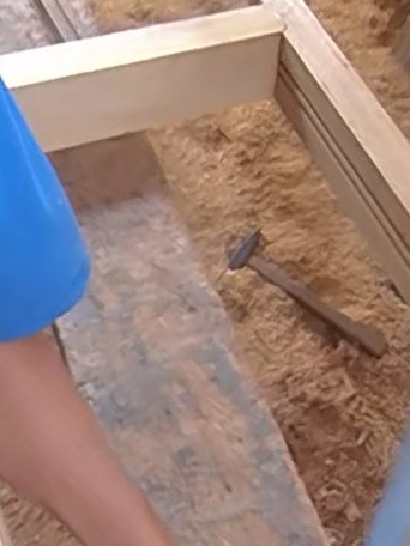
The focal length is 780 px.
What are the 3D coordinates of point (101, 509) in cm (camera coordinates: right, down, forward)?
(-6.3, 14.5, 47.0)

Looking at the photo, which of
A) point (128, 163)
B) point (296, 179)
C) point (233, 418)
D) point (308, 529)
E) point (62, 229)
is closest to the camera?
point (62, 229)

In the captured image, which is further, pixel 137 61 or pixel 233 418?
pixel 137 61

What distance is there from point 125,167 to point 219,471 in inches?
15.40

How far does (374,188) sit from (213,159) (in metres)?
0.452

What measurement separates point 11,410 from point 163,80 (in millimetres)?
575

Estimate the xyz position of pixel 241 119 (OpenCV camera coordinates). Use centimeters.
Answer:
(6.0, -24.0, 125.6)

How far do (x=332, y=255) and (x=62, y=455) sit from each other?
2.664ft

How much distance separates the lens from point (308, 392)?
1.126 metres

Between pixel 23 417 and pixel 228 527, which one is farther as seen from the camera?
pixel 228 527

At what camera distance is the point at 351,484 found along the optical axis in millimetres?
1081

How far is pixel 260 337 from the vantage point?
45.50 inches

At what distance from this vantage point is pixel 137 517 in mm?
469

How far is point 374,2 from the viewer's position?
3.985 feet

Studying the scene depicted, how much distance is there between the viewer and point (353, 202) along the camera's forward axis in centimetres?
90.2

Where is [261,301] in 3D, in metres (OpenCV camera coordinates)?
(0.087, 0.044, 1.181)

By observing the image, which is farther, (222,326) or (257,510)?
(222,326)

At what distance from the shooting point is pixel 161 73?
94.9cm

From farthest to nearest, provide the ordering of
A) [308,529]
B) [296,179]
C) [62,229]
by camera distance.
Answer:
[296,179], [308,529], [62,229]

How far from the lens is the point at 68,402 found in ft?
1.560

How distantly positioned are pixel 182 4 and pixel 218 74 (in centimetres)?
49.5

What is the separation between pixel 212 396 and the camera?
0.777m

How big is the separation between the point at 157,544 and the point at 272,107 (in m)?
0.895
